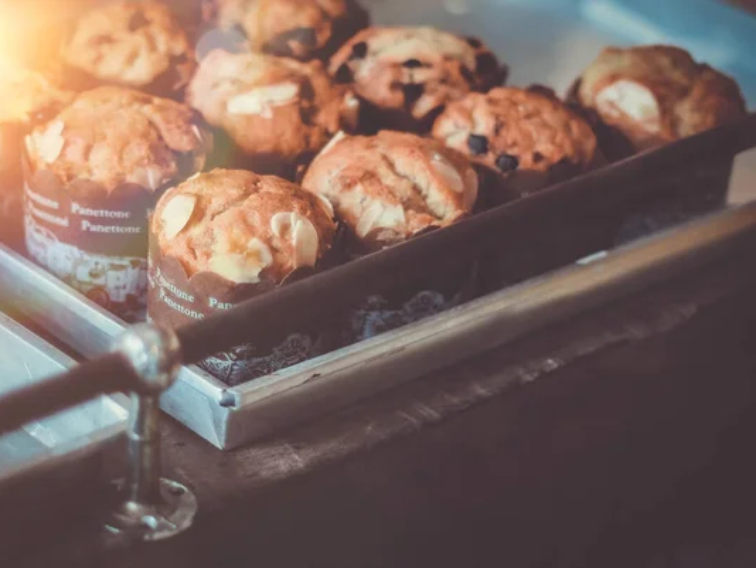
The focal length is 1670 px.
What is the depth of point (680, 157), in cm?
64.1
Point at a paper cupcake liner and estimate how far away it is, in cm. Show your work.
Position in the image: (224, 296)
Edges: (149, 275), (306, 360)
Span in pixels = sqrt((306 - 149)^2 + (360 - 275)^2) = 179 px
Physical span ≈ 6.5 cm
Distance = focal length * physical span / span in pixels = 1670 * 6.5 / 179 = 60.6 cm
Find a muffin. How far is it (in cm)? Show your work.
Position in the image: (106, 189)
Edges: (72, 285), (138, 92)
Span in pixels = sqrt((138 - 72)^2 + (285 - 92)^2) = 204 px
Physical span ≈ 8.0 cm
Distance = focal length * physical span / span in pixels = 1670 * 8.0 / 204 = 65.5 cm
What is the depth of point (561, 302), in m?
0.675
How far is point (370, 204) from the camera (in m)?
0.657
